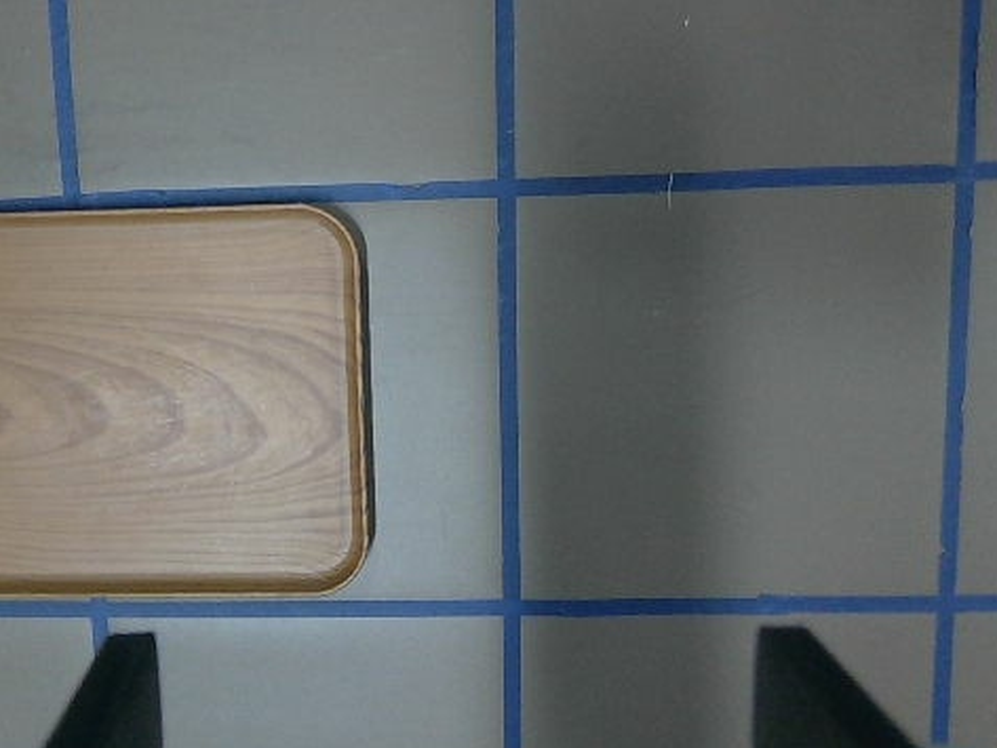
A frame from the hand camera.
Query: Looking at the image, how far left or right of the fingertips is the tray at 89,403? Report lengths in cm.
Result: Left 17.6 cm.
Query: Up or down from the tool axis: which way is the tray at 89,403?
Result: Down.
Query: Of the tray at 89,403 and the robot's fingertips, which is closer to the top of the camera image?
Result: The tray at 89,403.
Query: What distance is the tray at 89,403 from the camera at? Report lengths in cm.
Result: Approximately 55.7 cm.
